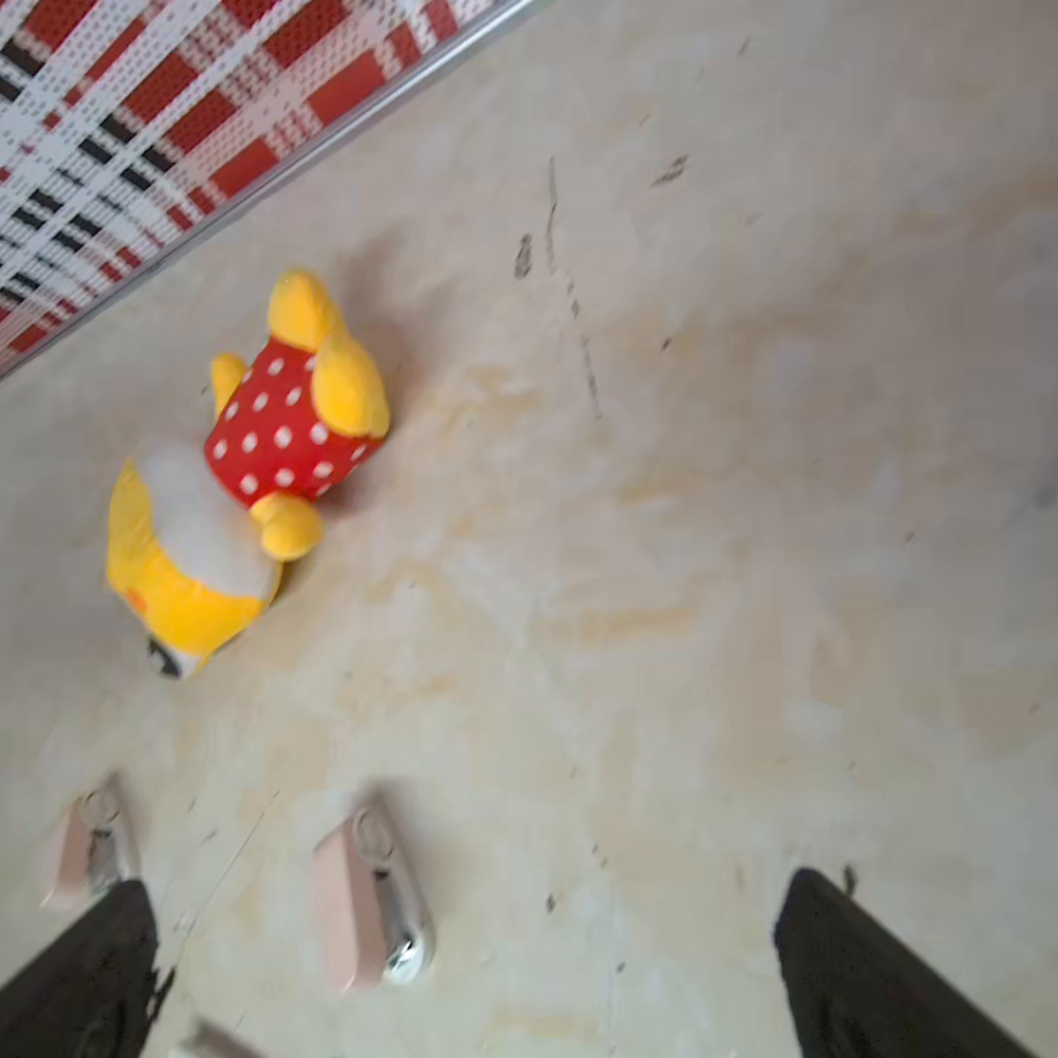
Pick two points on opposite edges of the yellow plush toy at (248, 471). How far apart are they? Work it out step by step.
Actual size ≈ 17.4 cm
Edges: (133, 609), (357, 343)
Size in pixels = √((357 − 133)² + (609 − 343)²) = 348 px
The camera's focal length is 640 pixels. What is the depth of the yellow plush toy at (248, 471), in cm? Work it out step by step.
Distance = focal length × actual size / size in pixels = 640 × 17.4 / 348 = 32.0 cm
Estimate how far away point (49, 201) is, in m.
0.558
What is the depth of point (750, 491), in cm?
24.3
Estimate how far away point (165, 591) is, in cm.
32.2
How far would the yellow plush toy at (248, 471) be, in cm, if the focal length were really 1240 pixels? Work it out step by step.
Distance = focal length × actual size / size in pixels = 1240 × 17.4 / 348 = 62.0 cm
